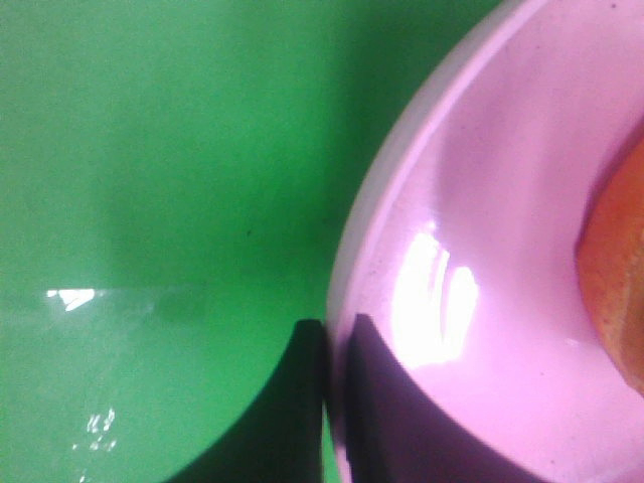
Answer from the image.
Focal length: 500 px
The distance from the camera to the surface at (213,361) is 5.8 in.
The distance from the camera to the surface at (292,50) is 4.9 in.
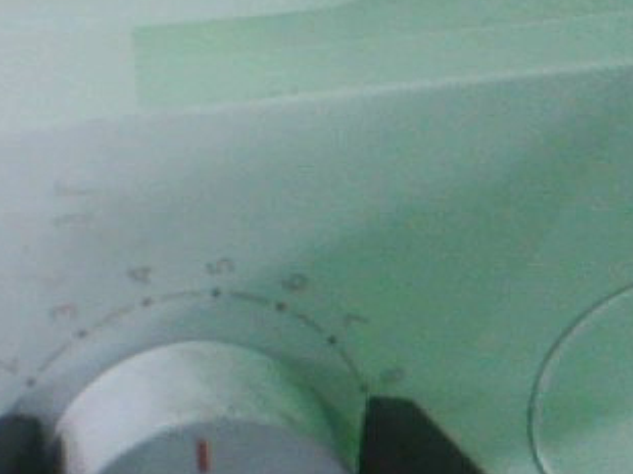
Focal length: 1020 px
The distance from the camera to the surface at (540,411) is 5.2 in.
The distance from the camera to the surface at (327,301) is 4.6 in.
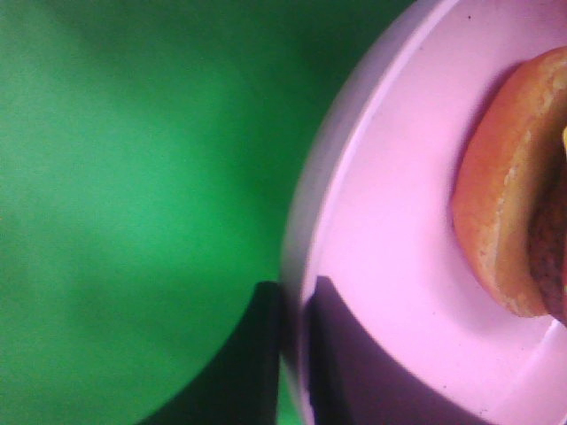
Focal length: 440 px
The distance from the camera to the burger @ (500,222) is 5.6 in.
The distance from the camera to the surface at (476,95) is 5.7 in.
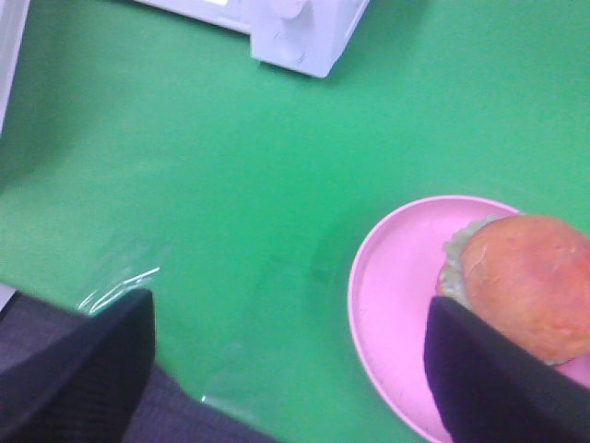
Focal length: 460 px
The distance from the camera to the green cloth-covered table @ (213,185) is 17.8 in.
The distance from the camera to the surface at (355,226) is 16.9 in.
